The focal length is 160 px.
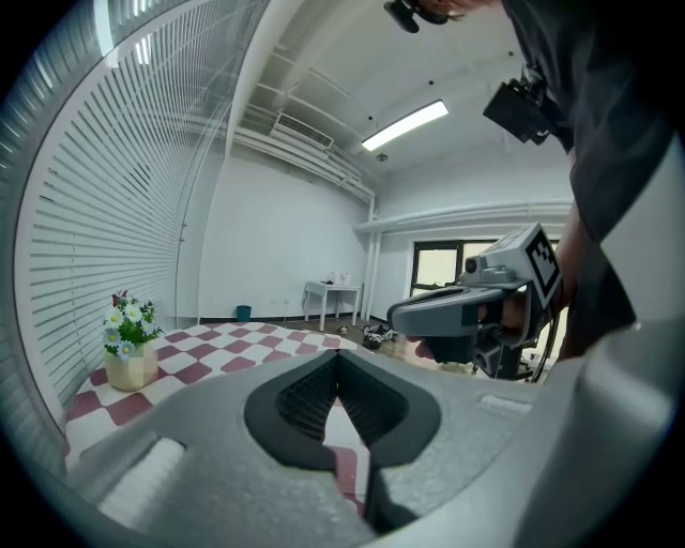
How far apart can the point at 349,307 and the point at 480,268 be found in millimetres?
3606

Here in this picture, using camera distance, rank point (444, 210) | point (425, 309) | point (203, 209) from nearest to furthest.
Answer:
1. point (425, 309)
2. point (203, 209)
3. point (444, 210)

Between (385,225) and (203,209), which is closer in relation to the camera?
(203,209)

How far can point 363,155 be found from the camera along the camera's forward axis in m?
2.76

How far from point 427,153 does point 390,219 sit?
4.888 ft

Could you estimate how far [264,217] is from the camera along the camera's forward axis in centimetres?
235.7

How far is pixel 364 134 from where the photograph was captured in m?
2.27

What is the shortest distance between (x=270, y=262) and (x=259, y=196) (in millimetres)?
1084

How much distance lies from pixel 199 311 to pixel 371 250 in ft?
11.19

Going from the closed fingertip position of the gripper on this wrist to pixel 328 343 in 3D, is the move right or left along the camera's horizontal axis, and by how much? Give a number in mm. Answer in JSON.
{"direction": "left", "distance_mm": 58}

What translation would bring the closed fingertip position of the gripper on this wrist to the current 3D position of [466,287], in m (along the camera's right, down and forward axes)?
(0.141, -0.036, 0.054)

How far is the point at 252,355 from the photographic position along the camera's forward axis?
0.41m

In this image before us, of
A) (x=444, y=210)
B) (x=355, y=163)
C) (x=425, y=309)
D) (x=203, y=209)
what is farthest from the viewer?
(x=355, y=163)

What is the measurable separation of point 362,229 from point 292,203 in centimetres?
157.6

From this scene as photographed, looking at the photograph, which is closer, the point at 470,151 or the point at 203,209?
the point at 203,209

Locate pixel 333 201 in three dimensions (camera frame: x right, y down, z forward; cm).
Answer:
(-15.8, -147.9, 318.5)

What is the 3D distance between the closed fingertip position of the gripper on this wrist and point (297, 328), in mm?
2611

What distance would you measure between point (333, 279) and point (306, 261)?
592mm

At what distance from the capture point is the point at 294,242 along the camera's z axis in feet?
8.93

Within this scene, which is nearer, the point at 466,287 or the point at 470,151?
the point at 466,287

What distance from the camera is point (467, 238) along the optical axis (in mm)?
2357

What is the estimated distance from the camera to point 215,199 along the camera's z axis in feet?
6.02

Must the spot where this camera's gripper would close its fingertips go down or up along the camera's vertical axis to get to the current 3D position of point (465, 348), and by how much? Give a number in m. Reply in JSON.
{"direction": "down", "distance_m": 0.030}

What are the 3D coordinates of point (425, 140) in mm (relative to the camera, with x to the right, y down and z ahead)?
(1430, -2245, 2099)

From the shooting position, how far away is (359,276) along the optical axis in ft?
12.45

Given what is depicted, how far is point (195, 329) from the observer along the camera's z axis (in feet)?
1.54

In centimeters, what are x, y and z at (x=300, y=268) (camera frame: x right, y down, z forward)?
(-72.7, -8.6, 282.5)
